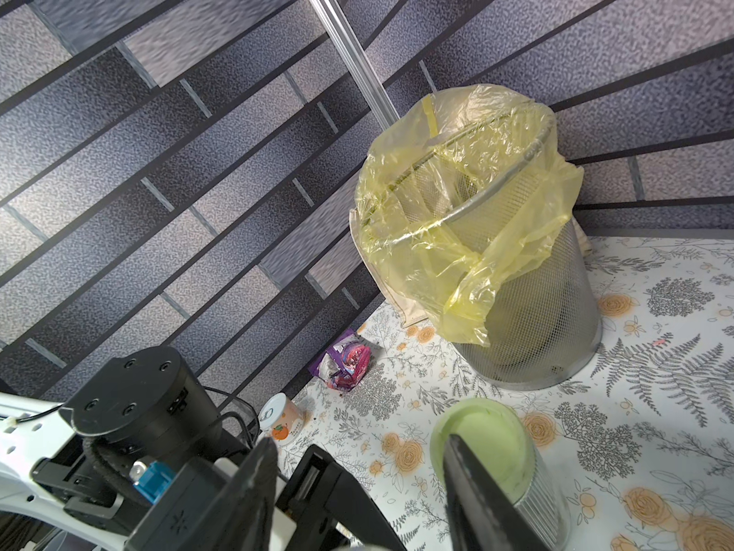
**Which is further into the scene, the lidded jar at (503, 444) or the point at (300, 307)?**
The point at (300, 307) is further away.

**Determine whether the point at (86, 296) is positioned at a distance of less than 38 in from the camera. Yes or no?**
yes

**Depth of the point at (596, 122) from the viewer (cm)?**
Roughly 47.2 cm.

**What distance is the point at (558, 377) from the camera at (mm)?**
I'd estimate 391 mm.

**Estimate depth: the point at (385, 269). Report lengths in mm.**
About 339 mm from the camera.

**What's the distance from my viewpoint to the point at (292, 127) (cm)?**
About 67.8 cm.

